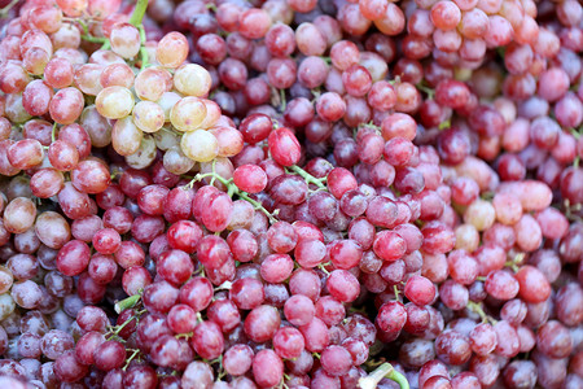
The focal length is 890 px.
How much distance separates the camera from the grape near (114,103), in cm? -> 44.5
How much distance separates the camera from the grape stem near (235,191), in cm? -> 45.6
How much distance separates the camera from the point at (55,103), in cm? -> 45.2
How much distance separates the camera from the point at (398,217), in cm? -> 46.5
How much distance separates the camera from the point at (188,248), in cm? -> 43.6
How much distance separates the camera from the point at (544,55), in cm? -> 55.0
